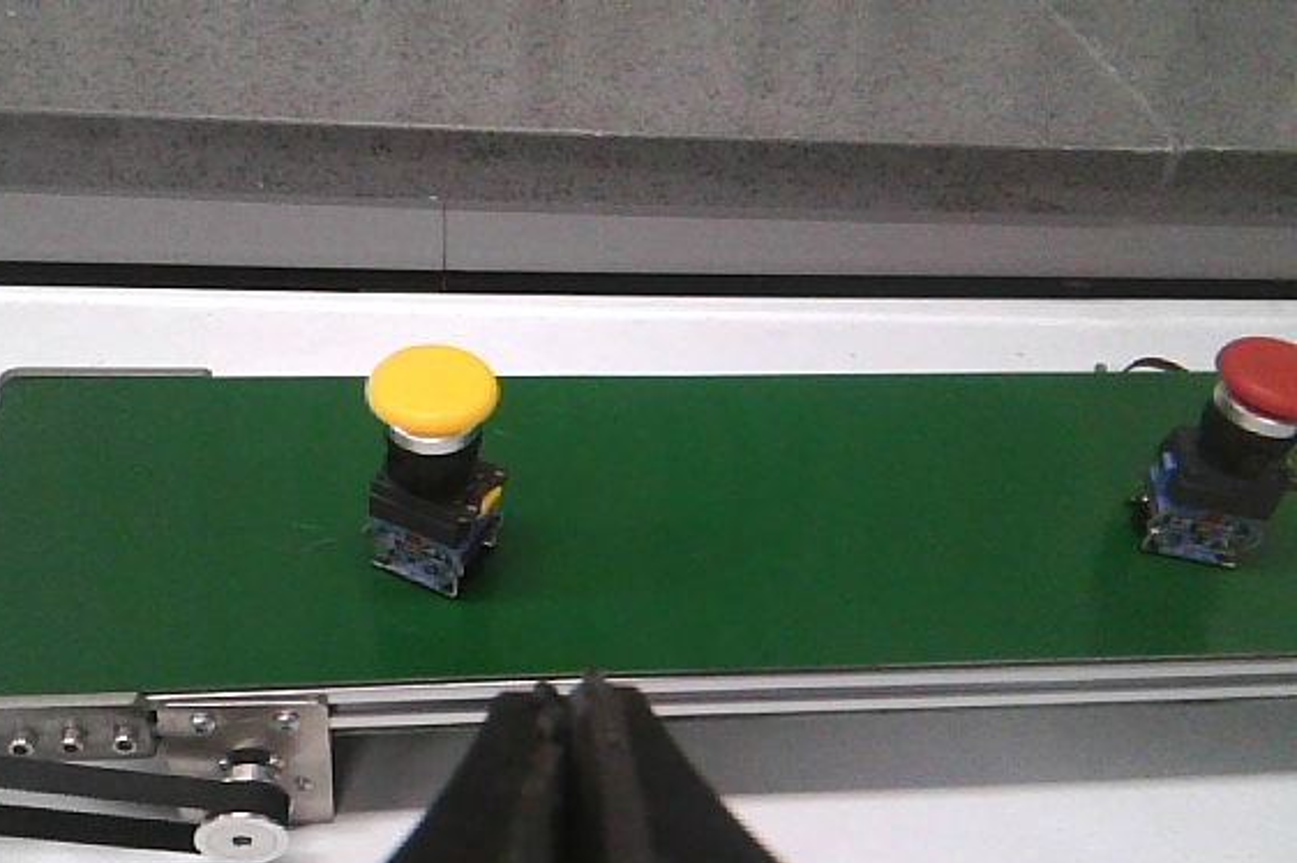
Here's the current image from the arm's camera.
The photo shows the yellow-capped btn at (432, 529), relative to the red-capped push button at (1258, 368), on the left.
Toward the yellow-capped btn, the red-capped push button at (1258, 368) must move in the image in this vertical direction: down.
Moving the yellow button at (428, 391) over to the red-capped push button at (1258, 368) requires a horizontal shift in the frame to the right.
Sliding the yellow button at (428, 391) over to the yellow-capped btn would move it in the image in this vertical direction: down.
